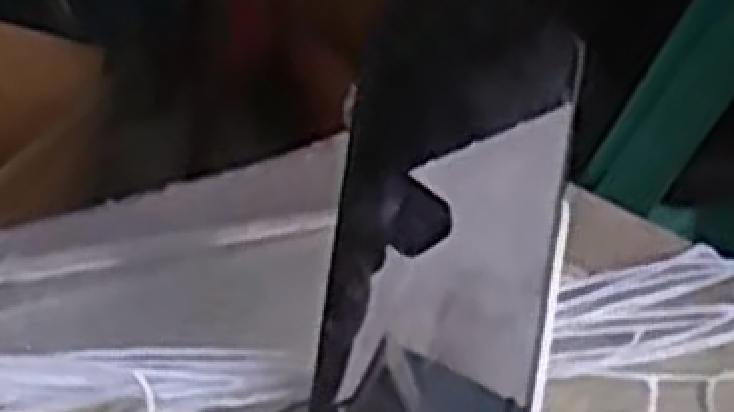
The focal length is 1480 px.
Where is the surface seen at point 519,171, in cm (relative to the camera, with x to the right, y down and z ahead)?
(5.3, -1.2, 51.9)

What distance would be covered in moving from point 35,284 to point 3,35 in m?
1.18

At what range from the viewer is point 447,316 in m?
0.52

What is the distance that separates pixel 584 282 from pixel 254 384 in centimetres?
18.8

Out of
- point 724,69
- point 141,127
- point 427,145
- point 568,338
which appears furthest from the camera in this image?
point 141,127

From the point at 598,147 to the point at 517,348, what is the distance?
2.680ft

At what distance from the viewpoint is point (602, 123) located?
4.328ft

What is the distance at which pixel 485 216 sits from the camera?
519 millimetres

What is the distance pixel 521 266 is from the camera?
1.712ft

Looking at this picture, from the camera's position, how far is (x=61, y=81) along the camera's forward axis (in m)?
1.68

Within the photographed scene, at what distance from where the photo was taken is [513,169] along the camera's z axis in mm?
519

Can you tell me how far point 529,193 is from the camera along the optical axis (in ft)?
1.70

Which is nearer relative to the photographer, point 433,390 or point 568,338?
point 433,390

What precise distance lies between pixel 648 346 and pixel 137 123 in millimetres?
1187

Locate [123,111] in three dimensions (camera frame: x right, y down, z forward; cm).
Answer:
(-29.2, -11.3, 175.8)

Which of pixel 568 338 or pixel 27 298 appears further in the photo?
pixel 568 338

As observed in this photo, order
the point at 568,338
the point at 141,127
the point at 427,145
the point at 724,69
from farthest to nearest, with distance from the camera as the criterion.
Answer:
the point at 141,127, the point at 724,69, the point at 568,338, the point at 427,145

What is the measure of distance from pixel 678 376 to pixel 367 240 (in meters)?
0.22

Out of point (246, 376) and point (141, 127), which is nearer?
point (246, 376)

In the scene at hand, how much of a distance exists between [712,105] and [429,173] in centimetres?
82.9

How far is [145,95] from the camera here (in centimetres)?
175.2

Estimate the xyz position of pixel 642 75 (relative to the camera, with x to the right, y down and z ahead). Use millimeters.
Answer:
(233, -111, 1280)

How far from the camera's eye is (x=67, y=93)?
1694mm
